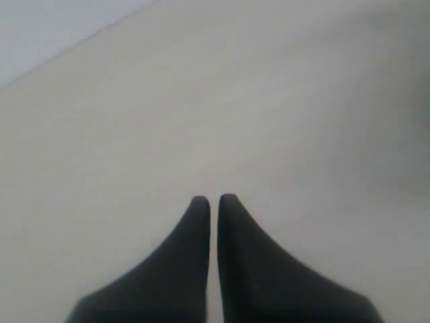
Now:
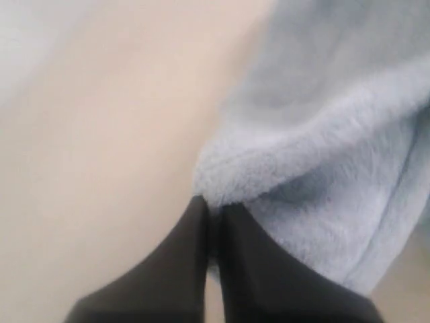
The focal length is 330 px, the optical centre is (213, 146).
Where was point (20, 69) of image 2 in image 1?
out of view
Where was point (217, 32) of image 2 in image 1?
out of view
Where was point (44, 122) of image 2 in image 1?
out of view
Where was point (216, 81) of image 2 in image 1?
out of view
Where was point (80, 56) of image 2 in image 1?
out of view
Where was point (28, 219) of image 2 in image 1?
[235, 62]
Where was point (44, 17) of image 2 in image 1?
out of view
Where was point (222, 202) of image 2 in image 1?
moved
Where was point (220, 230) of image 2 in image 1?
on the gripper
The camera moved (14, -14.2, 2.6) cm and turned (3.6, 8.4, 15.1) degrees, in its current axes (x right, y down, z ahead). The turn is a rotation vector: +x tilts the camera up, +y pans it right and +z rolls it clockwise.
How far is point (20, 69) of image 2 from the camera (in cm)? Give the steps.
In image 1: out of view, so can't triangulate
Estimated depth ≈ 42.6 cm
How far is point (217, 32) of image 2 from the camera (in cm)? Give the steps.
In image 1: out of view, so can't triangulate
Estimated depth ≈ 32.4 cm
